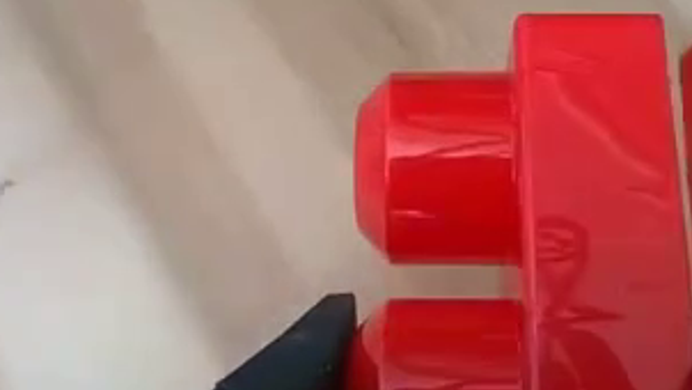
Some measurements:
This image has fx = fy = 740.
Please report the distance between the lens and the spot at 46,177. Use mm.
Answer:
162 millimetres from the camera.
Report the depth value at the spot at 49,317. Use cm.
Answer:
About 15.4 centimetres.
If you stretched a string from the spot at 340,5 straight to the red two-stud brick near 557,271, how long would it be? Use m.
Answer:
About 0.115 metres, straight-line.
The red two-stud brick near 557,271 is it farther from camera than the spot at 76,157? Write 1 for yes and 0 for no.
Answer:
0
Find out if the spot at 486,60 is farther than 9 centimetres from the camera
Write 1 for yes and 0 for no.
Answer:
1
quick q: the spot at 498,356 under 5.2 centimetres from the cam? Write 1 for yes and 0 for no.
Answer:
0
